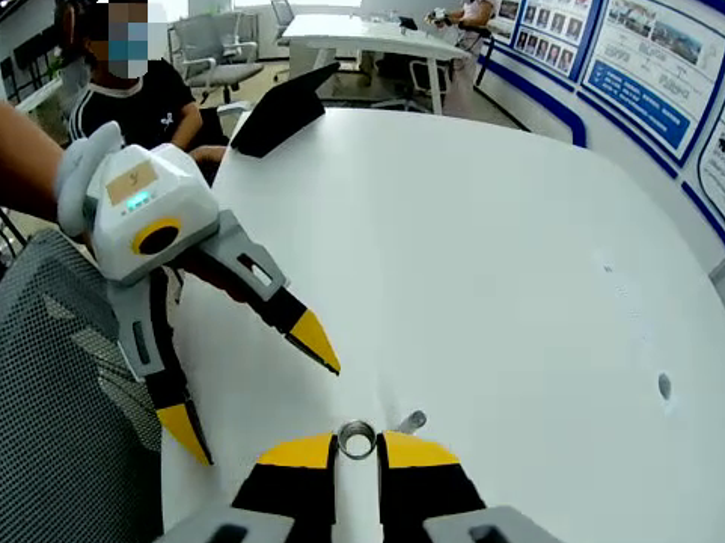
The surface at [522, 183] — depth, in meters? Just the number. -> 0.52
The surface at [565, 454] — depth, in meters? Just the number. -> 0.22
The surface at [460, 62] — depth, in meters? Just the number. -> 1.94
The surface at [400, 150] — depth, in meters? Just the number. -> 0.53
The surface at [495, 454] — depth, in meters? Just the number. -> 0.23
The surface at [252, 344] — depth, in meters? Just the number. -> 0.27
